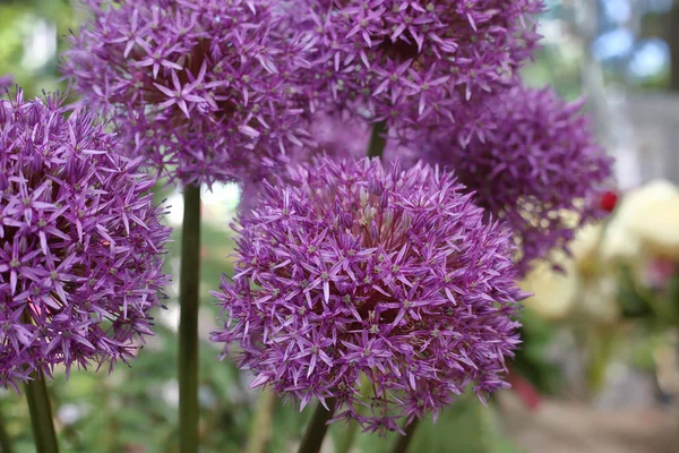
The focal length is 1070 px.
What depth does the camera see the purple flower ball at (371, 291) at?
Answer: about 39.6 centimetres
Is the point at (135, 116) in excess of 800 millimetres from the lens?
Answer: no
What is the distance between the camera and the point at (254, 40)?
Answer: about 43.6 centimetres
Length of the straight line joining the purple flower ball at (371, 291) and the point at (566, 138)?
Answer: about 17.3 centimetres
